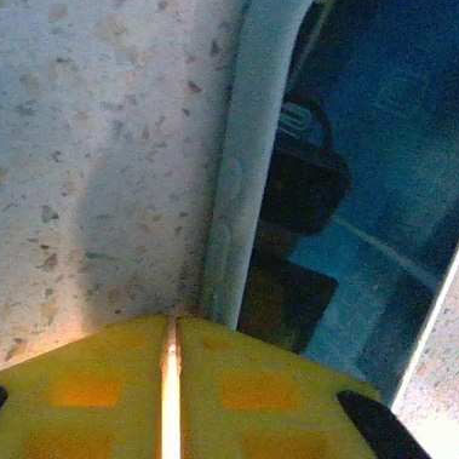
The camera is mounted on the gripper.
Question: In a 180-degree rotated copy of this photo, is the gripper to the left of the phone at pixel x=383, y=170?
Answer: no

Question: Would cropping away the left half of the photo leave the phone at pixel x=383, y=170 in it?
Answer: yes

